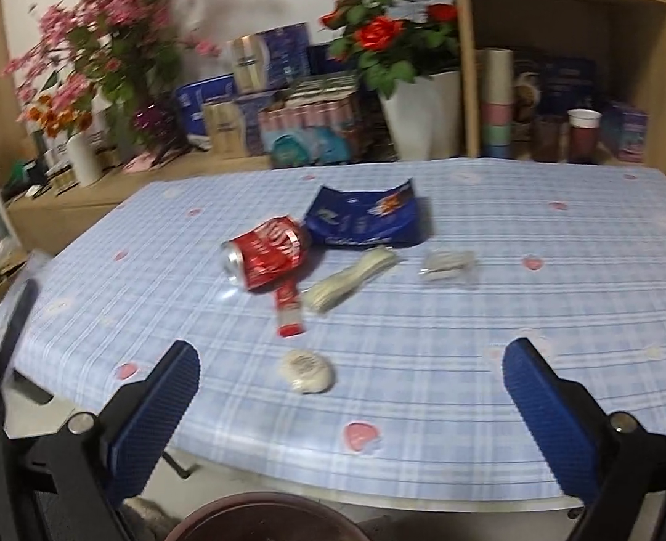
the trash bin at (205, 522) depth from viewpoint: 0.359 m
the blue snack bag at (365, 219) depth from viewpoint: 0.510 m
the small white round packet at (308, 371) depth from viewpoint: 0.315 m
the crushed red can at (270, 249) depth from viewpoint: 0.447 m
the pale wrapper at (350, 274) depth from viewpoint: 0.414 m
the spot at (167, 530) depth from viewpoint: 0.547 m
